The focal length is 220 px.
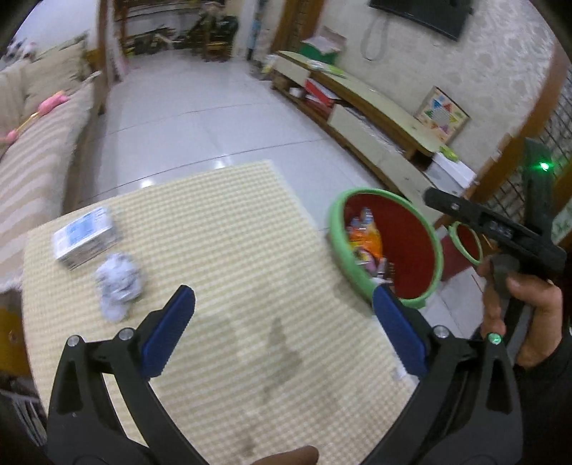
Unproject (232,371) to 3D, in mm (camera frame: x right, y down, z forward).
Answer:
(-60, 167, 206)

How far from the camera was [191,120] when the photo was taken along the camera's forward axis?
1.247 metres

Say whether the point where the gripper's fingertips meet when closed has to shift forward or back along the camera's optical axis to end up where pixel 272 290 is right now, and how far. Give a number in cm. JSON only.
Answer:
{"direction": "forward", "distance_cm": 14.7}

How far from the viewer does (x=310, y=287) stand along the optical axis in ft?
0.959

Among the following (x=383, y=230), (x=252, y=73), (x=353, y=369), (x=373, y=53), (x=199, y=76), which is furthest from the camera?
(x=252, y=73)

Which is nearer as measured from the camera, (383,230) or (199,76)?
(383,230)

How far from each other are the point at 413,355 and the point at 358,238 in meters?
0.407

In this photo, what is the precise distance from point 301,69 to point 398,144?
0.959 metres

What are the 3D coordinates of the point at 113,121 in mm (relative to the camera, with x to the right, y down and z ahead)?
(-1257, -760, 1119)

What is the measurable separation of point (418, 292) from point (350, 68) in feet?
6.001

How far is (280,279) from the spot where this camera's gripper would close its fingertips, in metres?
0.164

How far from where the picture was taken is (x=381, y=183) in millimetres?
1272

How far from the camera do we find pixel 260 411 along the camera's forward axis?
0.182 meters

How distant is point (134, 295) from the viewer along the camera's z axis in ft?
0.673

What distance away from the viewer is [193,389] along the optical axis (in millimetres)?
180

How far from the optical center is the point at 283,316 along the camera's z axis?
26.1cm

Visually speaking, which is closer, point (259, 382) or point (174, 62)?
point (259, 382)

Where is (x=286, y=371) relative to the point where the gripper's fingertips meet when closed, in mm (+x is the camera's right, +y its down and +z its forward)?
(2, 138, 88)

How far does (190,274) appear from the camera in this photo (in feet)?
0.863

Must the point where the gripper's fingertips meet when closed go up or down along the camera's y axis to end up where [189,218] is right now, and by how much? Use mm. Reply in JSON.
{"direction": "up", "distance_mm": 44}

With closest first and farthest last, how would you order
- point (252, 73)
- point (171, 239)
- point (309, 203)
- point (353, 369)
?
point (353, 369) < point (171, 239) < point (309, 203) < point (252, 73)

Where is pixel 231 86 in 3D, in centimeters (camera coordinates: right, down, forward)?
(-49.6, -128.3, 171.8)

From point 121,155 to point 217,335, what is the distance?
1219mm

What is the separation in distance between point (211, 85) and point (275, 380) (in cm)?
218.1

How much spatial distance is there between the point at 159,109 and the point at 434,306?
83.84 inches

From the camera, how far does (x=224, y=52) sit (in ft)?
7.242

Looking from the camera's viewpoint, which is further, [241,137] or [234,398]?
[241,137]
